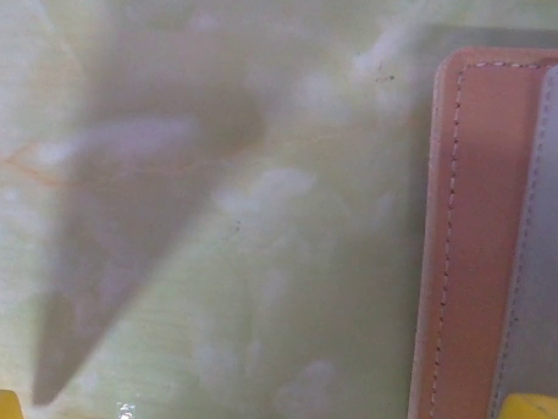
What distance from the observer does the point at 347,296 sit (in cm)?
9.4

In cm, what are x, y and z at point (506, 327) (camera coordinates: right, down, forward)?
(4.5, 2.3, 9.5)

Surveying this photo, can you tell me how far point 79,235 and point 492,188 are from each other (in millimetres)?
77

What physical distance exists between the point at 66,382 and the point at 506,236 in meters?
0.09

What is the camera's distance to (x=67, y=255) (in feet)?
0.30

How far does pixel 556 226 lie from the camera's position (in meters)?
0.09

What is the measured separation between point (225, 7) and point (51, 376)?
80mm

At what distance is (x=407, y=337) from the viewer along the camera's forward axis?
9.5 centimetres

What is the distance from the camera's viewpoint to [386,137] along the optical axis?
0.09m

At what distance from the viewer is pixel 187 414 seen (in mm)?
94

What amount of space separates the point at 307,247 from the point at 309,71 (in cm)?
3.3

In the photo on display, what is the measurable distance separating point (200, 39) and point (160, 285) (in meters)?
0.05

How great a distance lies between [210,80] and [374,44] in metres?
0.03

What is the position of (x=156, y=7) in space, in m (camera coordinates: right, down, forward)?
(-0.023, -0.038, 0.091)

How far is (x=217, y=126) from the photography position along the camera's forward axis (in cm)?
9.2

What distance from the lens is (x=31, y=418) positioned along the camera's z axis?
9.3 centimetres

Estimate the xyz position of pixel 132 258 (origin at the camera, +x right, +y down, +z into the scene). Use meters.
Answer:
(-0.029, 0.010, 0.092)

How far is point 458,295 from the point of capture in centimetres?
9.4
